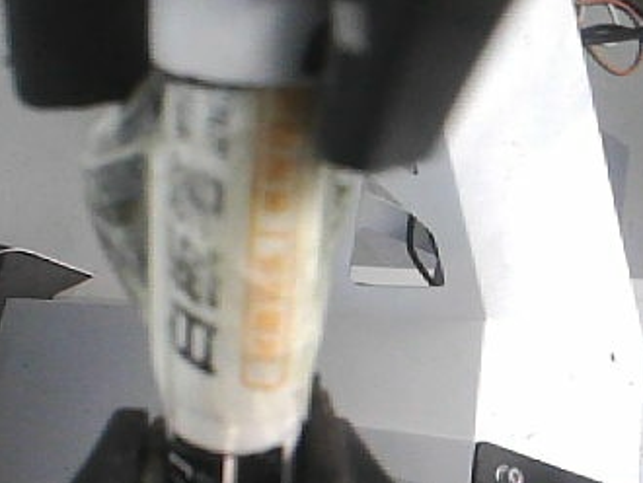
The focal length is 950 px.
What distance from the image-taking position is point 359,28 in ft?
0.25

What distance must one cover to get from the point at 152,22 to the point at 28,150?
1.05 metres

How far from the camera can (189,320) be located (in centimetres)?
9.3

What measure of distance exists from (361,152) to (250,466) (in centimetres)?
3.7

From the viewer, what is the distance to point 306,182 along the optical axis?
87mm

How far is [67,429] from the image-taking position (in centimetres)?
69.7

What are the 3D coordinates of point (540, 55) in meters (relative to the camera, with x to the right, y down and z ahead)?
(0.102, -0.087, 0.462)

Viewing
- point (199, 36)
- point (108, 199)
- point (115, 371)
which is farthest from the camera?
point (115, 371)

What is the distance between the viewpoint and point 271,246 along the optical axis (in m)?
0.09

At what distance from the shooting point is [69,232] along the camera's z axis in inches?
42.84

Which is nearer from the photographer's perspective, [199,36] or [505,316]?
[199,36]

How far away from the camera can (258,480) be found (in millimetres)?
101

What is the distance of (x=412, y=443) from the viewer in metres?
0.39

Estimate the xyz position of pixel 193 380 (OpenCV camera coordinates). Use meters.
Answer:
(-0.013, 0.014, 0.096)

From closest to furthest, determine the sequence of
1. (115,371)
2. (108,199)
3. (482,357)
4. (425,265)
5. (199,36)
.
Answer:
(199,36), (108,199), (482,357), (425,265), (115,371)

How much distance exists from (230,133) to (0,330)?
797 mm

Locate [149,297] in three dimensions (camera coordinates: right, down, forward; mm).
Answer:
(-19, 6, 103)

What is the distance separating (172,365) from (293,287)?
1.7 centimetres

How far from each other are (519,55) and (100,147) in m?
0.38

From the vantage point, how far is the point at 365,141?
0.08 m

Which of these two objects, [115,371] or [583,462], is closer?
[583,462]

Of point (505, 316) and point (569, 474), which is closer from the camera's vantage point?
point (569, 474)

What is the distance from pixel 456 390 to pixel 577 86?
0.16 m
